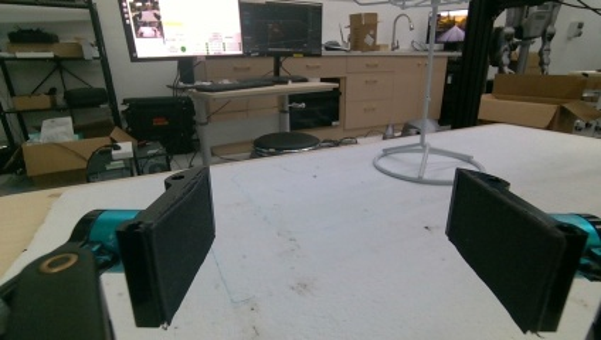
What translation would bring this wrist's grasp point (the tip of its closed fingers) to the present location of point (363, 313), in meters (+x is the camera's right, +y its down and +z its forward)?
(0.027, 0.076, 0.064)

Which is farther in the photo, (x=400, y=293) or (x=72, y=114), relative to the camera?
(x=72, y=114)

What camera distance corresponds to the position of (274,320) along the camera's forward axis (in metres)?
0.17

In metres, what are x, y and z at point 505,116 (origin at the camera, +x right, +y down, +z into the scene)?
(1.155, -0.302, 1.724)

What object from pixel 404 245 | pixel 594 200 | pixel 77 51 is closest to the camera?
pixel 404 245

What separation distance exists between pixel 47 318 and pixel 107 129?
3.03 m

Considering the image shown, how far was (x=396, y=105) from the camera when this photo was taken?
2591mm

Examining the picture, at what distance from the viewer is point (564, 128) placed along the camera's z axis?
1.62 metres

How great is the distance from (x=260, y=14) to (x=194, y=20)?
0.32m

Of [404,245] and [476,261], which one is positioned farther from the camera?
[404,245]

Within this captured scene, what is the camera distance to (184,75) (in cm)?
165.5

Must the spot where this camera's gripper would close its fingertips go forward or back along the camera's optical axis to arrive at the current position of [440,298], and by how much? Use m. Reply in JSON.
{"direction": "forward", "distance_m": 0.077}

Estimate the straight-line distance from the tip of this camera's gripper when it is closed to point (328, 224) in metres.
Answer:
0.17

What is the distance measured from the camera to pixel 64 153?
1.84 m

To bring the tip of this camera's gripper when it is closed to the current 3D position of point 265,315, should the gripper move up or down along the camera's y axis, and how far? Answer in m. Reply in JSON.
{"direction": "down", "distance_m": 0.076}

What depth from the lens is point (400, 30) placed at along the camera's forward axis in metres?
3.11

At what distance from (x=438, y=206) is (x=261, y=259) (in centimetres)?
20.0

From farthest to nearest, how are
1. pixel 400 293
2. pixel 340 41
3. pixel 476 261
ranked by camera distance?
pixel 340 41 → pixel 400 293 → pixel 476 261

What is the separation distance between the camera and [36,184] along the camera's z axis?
6.048 ft

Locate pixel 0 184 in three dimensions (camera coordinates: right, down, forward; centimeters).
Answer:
(-191.1, 9.3, 194.8)

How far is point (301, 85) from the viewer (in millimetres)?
1675

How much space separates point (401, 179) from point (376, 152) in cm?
13.0

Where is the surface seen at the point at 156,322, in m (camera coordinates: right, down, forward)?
(-0.033, 0.035, 0.070)

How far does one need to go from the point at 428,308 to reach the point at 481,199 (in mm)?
127

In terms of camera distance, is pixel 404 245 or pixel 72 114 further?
pixel 72 114

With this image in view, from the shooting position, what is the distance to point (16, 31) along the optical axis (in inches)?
86.73

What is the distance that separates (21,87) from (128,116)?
104.4 centimetres
